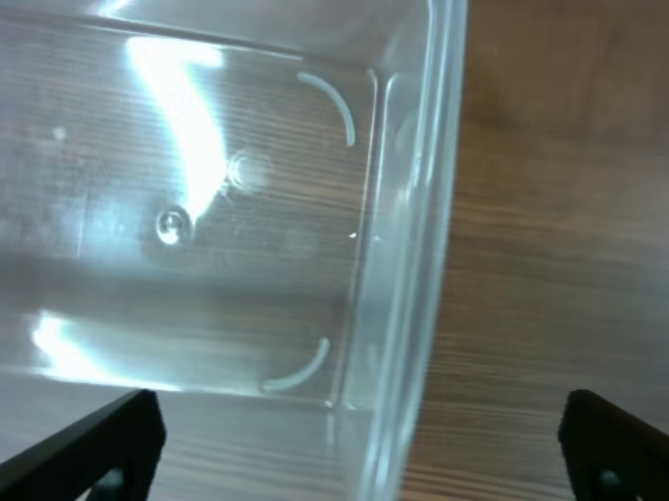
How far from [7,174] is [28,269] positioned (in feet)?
0.142

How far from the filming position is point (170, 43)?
20.0 cm

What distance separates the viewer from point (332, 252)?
0.689 feet

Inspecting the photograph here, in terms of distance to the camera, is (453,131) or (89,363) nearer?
(453,131)

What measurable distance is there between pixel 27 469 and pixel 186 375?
0.532ft

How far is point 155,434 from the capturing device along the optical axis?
0.315 feet

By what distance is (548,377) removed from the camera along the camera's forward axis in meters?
0.214

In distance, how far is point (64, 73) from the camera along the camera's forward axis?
20.4 centimetres

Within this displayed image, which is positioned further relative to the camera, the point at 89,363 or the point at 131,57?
the point at 89,363

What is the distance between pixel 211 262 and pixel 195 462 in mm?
102

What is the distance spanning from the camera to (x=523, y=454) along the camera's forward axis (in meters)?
0.220

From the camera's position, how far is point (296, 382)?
0.220m

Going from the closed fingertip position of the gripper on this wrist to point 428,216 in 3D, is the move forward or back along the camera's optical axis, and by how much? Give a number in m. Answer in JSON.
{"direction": "forward", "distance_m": 0.111}

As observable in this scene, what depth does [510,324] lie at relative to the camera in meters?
0.211

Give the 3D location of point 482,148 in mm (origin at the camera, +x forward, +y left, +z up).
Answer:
(200, -67, 46)

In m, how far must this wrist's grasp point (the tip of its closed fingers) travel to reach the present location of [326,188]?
0.128

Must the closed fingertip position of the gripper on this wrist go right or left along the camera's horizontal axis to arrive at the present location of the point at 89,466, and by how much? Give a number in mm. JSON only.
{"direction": "left", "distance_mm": 45}

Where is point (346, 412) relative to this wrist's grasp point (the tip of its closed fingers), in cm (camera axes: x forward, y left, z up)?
(12.6, 0.0, -4.5)

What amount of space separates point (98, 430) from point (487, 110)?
0.186 meters

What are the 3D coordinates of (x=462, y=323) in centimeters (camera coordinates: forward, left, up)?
(21.2, -6.1, -3.5)

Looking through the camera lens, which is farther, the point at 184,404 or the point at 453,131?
the point at 184,404

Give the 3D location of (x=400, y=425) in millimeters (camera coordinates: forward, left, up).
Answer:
(221, -33, -86)

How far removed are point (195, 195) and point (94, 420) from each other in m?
0.143

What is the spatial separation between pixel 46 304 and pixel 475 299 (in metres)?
0.201

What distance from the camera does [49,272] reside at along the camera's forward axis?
21.7cm
